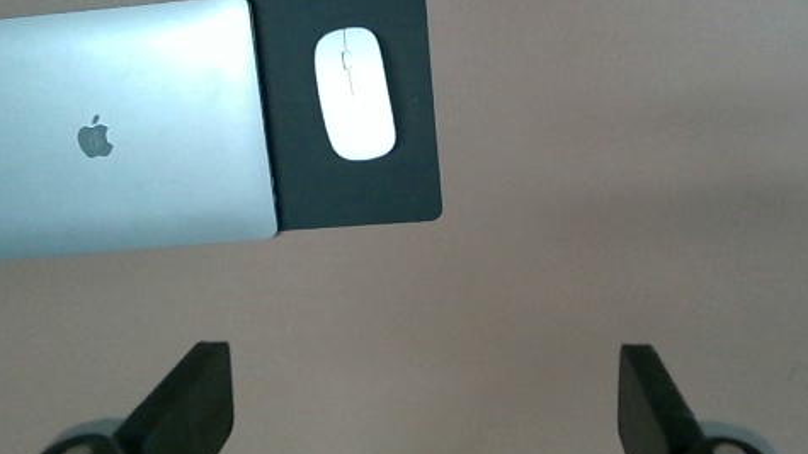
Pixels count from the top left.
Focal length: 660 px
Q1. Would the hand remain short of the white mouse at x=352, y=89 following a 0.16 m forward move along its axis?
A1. Yes

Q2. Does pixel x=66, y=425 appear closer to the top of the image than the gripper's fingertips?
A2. No

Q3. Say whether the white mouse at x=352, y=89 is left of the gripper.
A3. Yes

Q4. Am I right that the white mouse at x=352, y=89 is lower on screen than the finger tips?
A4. No

